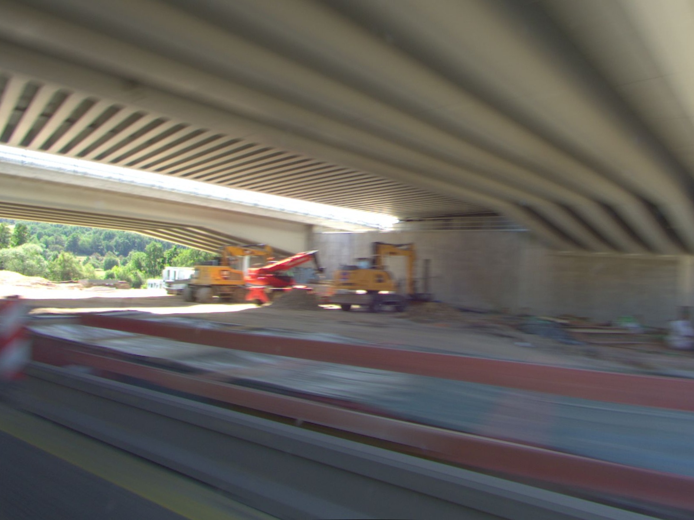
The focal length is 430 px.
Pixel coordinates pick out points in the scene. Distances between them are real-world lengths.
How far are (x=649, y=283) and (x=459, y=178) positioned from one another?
17138mm

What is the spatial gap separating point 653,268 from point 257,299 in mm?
24404

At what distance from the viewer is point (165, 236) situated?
40238 mm

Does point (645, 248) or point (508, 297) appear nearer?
point (645, 248)

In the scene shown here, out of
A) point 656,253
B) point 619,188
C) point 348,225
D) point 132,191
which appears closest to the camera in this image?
point 619,188

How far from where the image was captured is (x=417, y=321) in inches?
744

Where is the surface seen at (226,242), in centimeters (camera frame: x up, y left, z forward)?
(149, 1057, 3793)

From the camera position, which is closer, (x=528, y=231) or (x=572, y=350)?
(x=572, y=350)

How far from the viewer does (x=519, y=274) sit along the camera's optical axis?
2811cm

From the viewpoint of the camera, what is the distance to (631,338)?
1982 cm

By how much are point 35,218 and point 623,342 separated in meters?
40.1

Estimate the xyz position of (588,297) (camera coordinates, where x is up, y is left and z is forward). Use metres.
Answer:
(-2.25, -14.96, 25.73)

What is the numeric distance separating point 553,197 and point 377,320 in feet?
29.4

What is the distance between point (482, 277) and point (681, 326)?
11.5m

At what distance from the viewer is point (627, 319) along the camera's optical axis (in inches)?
831

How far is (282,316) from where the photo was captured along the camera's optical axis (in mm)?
20621

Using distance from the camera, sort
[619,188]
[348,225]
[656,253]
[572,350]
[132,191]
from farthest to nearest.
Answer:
[348,225]
[132,191]
[656,253]
[619,188]
[572,350]

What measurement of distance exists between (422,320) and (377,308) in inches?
212

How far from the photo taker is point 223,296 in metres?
31.5

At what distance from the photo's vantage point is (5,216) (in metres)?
32.5

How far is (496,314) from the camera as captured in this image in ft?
91.6

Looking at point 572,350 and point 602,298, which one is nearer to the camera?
point 572,350

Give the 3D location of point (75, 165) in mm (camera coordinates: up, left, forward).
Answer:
(5546, 16548, 26741)
